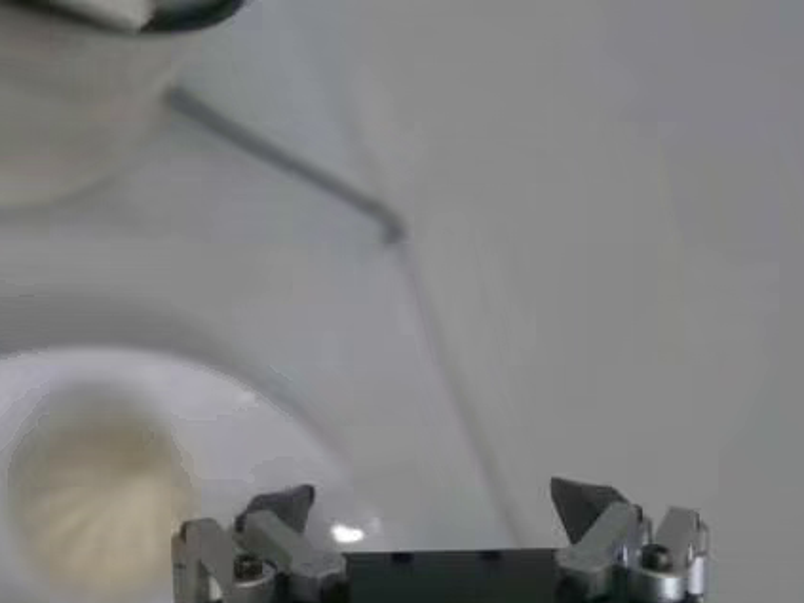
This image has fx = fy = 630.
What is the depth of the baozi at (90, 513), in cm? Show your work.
Actual size ≈ 9.0 cm
Endpoints: (62, 585), (131, 410)
Apparent size = √((131 - 62)² + (585 - 410)²) = 188 px
Distance = focal length × actual size / apparent size = 630 × 9.0 / 188 = 30.2 cm
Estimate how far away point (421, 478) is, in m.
0.478
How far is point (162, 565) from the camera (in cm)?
31.5
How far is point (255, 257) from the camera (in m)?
0.458
